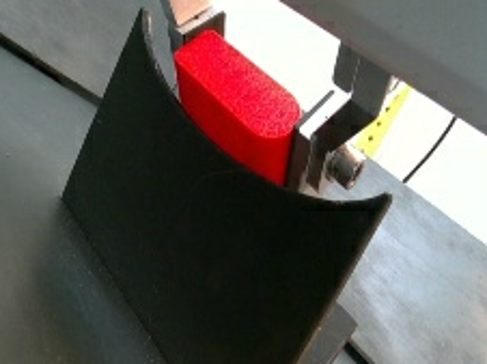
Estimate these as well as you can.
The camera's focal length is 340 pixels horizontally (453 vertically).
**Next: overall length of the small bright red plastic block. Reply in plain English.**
Approximately 2.0 inches.

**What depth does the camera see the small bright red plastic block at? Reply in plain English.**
4.4 inches, roughly.

